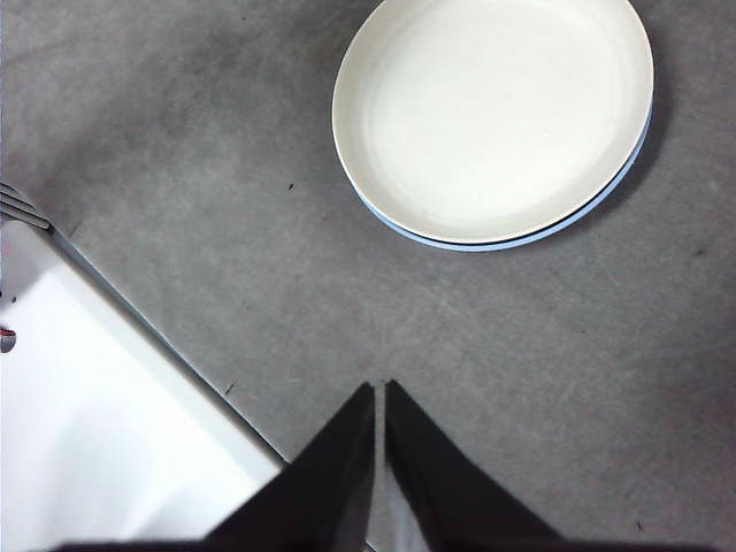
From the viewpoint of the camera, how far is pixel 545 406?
0.302 m

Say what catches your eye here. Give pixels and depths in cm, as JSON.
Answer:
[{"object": "blue plate", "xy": [523, 240], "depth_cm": 31.0}, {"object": "white plate", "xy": [495, 109], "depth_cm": 35.7}]

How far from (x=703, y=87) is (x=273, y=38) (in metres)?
0.329

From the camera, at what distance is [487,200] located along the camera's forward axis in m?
0.341

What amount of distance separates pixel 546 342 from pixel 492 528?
0.259m

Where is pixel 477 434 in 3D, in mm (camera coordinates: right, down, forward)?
(60, 95, 310)

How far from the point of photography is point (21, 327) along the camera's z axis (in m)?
0.444

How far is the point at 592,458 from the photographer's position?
0.288 m

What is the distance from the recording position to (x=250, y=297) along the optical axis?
0.385 metres

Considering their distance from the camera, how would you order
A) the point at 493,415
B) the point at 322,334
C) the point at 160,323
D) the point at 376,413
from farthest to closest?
the point at 160,323 > the point at 322,334 > the point at 376,413 > the point at 493,415

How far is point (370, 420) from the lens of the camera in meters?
0.105

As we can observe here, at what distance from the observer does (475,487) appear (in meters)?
0.077

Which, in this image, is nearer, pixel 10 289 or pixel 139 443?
pixel 139 443

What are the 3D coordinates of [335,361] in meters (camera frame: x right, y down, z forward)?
(-0.028, 0.059, 0.351)

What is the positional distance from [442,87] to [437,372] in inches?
7.91

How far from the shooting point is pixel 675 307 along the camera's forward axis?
294 millimetres

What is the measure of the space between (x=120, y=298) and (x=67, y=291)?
0.174 ft

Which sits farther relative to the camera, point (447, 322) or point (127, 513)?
point (127, 513)
